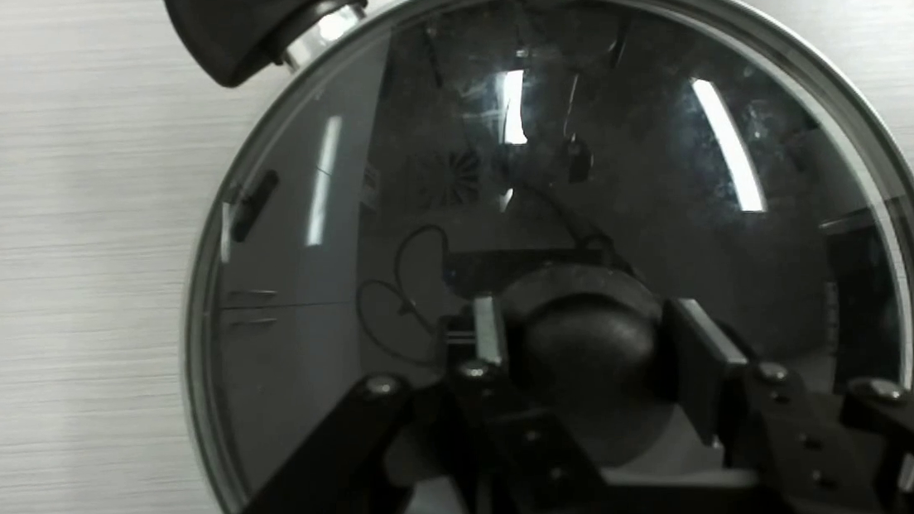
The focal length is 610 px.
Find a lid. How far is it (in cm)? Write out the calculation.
Location: (558, 118)
Edge pixels: (195, 268), (902, 160)
Size in pixels = sqrt((902 - 195)^2 + (268 - 160)^2) = 715 px
Actual size ≈ 22.8 cm
Depth = focal length * actual size / size in pixels = 610 * 22.8 / 715 = 19.5 cm
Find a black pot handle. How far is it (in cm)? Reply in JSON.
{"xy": [242, 15], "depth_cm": 20.4}
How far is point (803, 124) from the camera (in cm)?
19.2
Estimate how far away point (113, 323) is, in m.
0.316
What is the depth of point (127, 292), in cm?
31.5
